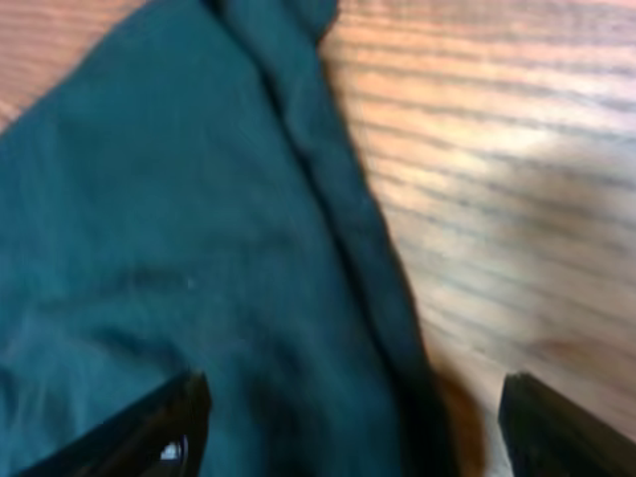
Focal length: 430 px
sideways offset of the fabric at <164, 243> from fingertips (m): 0.064 to the left
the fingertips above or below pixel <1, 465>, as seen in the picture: above
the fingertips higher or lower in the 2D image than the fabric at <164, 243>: lower
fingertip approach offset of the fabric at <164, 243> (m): 0.058
